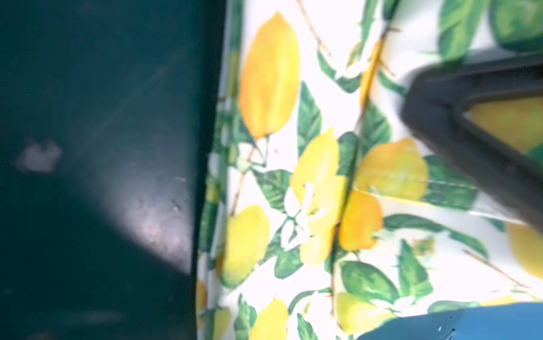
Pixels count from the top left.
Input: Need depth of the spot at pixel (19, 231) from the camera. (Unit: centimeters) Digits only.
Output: 5.1
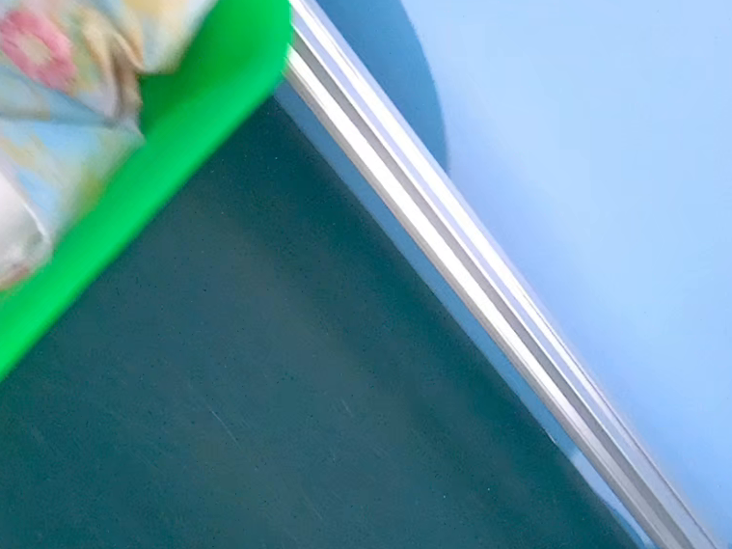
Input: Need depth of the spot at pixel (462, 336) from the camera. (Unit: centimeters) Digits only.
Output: 55.6
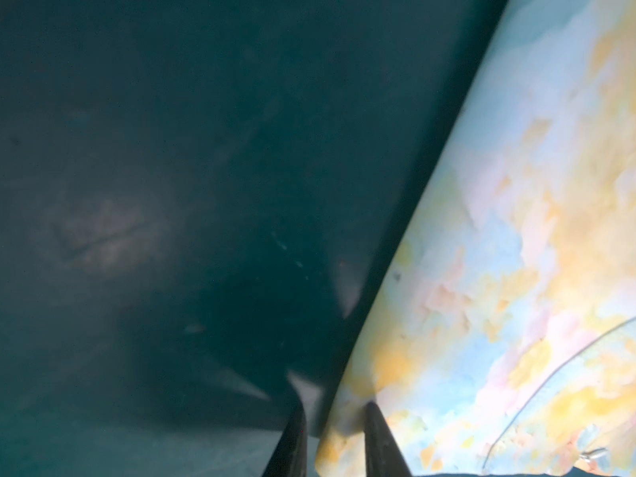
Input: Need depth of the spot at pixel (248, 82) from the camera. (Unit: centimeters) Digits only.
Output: 5.6
